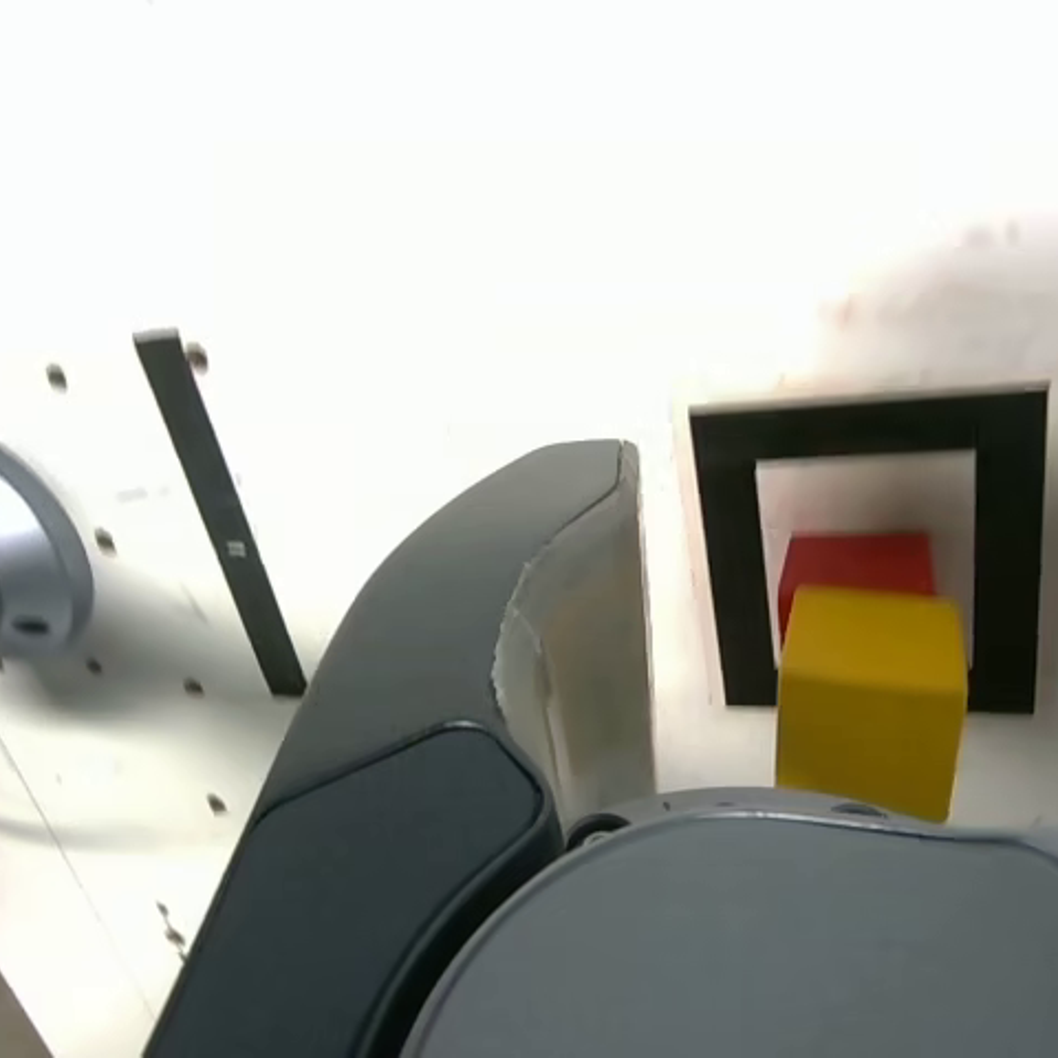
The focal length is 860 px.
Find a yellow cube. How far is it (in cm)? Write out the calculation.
Location: (871, 688)
Opposite edges: (778, 686), (964, 713)
Size in the image = sqrt((964 - 778)^2 + (713 - 686)^2) = 188 px
Actual size ≈ 4.0 cm
Depth = focal length * actual size / size in the image = 860 * 4.0 / 188 = 18.3 cm
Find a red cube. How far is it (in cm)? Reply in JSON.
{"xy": [858, 571], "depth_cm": 23.7}
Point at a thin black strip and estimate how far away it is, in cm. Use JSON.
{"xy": [217, 508], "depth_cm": 31.8}
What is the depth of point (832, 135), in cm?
21.5
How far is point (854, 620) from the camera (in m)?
0.209
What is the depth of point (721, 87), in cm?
21.7
